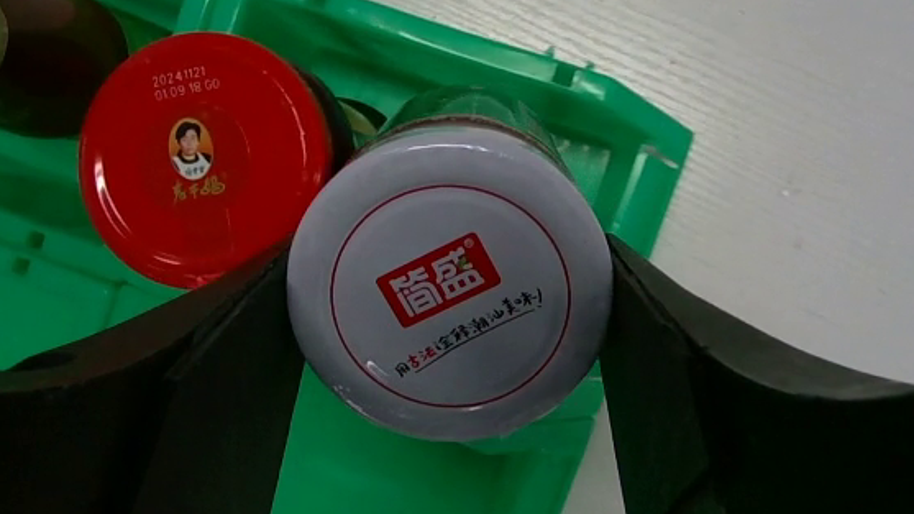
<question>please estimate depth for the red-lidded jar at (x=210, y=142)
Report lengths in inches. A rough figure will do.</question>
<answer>Roughly 6 in.</answer>
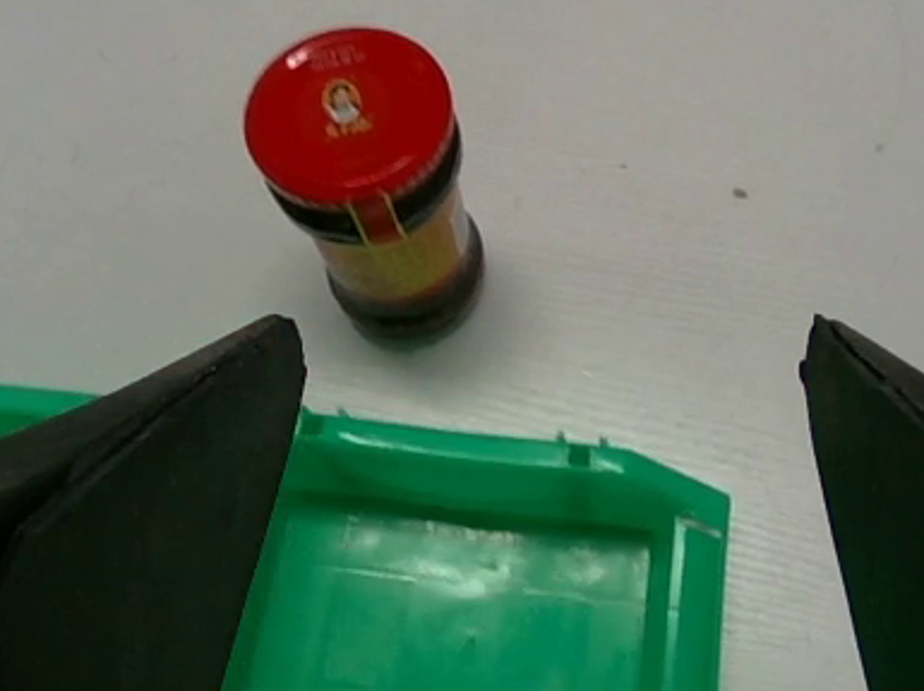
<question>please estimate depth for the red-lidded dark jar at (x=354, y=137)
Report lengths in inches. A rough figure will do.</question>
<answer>Roughly 12 in.</answer>
